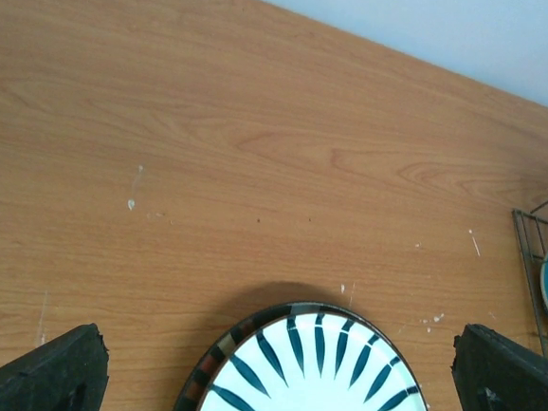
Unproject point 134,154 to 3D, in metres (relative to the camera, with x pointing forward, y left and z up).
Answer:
(0.322, 0.121, 0.044)

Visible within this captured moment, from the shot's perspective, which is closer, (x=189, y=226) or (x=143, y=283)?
(x=143, y=283)

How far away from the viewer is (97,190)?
0.980ft

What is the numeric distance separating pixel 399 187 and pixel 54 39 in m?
0.38

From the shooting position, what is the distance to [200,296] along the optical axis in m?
0.30

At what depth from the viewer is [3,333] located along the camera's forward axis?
243mm

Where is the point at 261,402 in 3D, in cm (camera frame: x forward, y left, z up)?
(26.7, 0.9, -14.4)

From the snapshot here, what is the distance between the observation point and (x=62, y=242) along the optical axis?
0.28 m

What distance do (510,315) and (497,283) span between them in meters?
0.04

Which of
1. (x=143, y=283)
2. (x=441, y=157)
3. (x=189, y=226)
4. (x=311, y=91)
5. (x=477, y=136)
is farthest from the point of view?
(x=477, y=136)

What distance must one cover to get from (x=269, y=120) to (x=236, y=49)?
90 millimetres

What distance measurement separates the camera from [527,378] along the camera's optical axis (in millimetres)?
66

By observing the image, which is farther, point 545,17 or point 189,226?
point 545,17

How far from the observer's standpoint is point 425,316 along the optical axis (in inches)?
14.92

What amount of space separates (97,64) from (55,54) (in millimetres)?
34

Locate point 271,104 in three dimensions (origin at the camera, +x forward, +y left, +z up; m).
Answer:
(0.399, 0.002, 0.107)

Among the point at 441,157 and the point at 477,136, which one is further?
the point at 477,136

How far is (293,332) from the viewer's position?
291 millimetres

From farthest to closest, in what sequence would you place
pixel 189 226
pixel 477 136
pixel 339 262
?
pixel 477 136
pixel 339 262
pixel 189 226

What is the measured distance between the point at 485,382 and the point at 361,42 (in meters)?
0.50

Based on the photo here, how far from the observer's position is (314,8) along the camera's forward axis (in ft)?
1.55

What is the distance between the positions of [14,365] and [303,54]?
44.0 cm

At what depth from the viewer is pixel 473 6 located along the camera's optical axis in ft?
1.53
